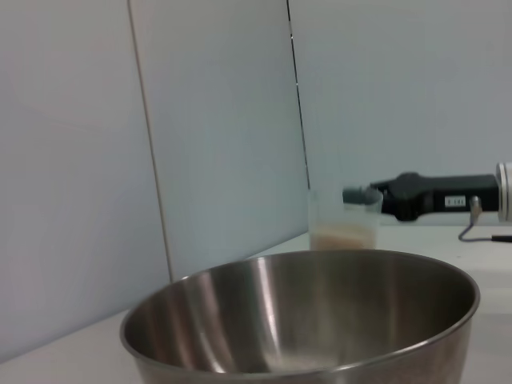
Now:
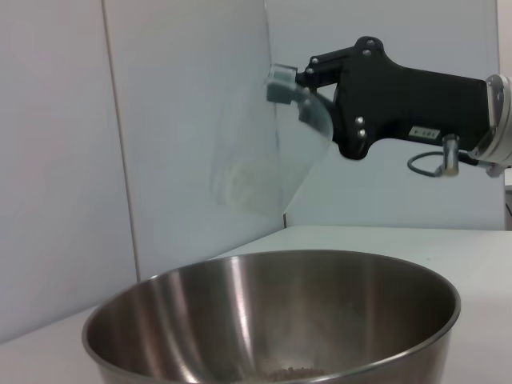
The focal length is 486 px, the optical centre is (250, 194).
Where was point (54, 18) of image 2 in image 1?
[83, 34]
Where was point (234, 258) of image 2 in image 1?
[261, 259]
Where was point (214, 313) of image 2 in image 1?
[242, 311]
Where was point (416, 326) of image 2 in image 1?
[438, 320]
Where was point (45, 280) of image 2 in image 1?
[81, 284]
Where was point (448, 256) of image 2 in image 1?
[474, 253]
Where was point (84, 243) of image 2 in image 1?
[116, 248]
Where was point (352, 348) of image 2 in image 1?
[377, 343]
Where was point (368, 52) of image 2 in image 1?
moved
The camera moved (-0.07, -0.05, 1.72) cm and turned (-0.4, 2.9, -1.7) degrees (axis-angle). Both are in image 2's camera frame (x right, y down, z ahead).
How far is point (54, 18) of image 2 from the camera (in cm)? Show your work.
In image 1: (83, 34)
Lens distortion: small
Without the rotation = (83, 34) rotated by (0.4, -2.9, 1.7) degrees = (60, 22)
Disparity in x = 60 − 54 = 6 px, too small to triangulate
Estimated depth ≈ 56.3 cm
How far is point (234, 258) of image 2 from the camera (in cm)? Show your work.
In image 1: (261, 259)
Lens distortion: small
Without the rotation = (261, 259) rotated by (0.4, -2.9, 1.7) degrees = (235, 255)
Disparity in y = 255 − 258 = -3 px, too small to triangulate
Estimated depth ≈ 40.7 cm
